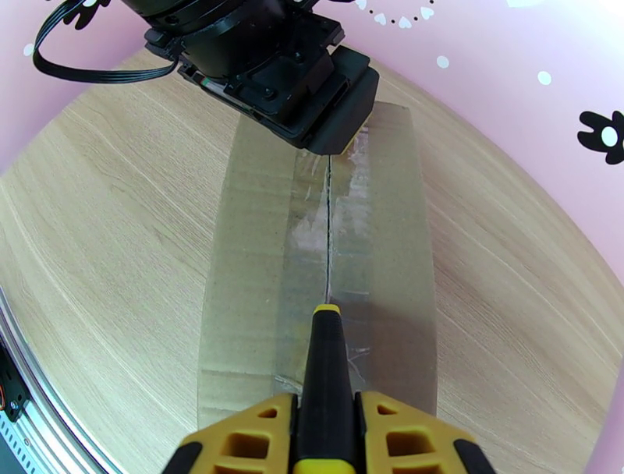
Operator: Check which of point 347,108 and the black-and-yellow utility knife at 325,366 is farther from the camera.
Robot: Point 347,108 is the more distant one.
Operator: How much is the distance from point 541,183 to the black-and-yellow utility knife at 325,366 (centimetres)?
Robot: Somewhere around 57.3cm.
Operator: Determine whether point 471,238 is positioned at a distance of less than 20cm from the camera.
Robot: no
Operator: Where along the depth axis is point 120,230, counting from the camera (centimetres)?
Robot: The camera is 33.3cm from point 120,230.
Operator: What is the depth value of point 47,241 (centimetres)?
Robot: Roughly 30.6cm from the viewpoint.
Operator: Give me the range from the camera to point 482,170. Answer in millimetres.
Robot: That's 460mm.
